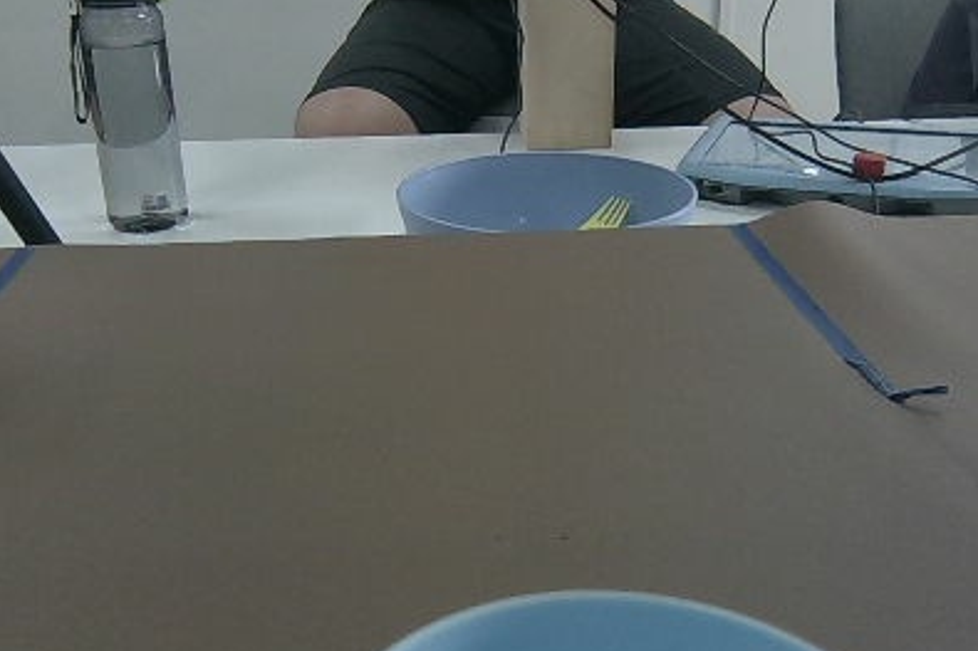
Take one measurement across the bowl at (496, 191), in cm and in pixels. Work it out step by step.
True size ≈ 19.9 cm
Edges: (397, 194), (694, 188)
Apparent size = √((694 − 397)² + (194 − 188)²) = 297 px
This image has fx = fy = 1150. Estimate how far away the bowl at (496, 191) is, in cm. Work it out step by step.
Distance = focal length × true size / apparent size = 1150 × 19.9 / 297 = 77.1 cm
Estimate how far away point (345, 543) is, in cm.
37.4
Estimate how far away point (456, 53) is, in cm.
145.3
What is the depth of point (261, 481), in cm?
41.0
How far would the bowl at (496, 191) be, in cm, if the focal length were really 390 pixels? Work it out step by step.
Distance = focal length × true size / apparent size = 390 × 19.9 / 297 = 26.1 cm
